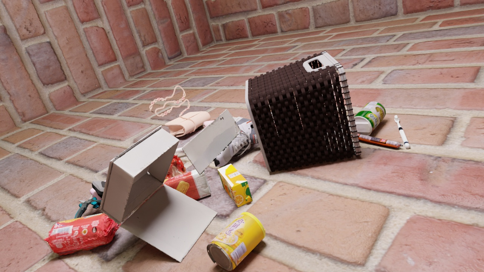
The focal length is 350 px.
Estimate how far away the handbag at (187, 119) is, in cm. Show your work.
Opposite edges: (159, 97), (192, 132)
Actual size ≈ 18.7 cm
Size in the image = sqrt((192 - 159)^2 + (132 - 97)^2) = 48 px
Depth = focal length * actual size / size in the image = 350 * 18.7 / 48 = 136.4 cm
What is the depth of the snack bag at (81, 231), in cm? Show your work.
Opposite edges: (45, 240), (119, 225)
Actual size ≈ 18.1 cm
Size in the image = sqrt((119 - 45)^2 + (240 - 225)^2) = 76 px
Depth = focal length * actual size / size in the image = 350 * 18.1 / 76 = 83.4 cm
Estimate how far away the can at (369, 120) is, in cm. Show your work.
Opposite edges: (381, 104), (357, 131)
Actual size ≈ 10.7 cm
Size in the image = sqrt((381 - 357)^2 + (131 - 104)^2) = 36 px
Depth = focal length * actual size / size in the image = 350 * 10.7 / 36 = 104.0 cm
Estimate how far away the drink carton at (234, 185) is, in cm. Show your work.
Opposite edges: (227, 164), (243, 205)
Actual size ≈ 11.0 cm
Size in the image = sqrt((243 - 227)^2 + (205 - 164)^2) = 44 px
Depth = focal length * actual size / size in the image = 350 * 11.0 / 44 = 87.5 cm
